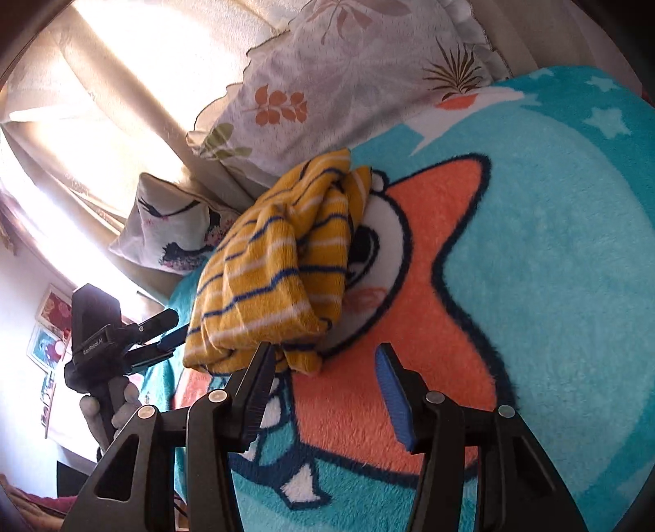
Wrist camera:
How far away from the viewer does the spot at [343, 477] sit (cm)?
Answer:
11.2cm
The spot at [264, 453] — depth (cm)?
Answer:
15.7cm
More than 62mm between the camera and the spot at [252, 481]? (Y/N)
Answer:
Y
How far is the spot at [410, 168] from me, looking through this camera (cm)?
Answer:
22.4cm
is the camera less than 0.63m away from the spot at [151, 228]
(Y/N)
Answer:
Y
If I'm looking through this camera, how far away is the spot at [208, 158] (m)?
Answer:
0.374m
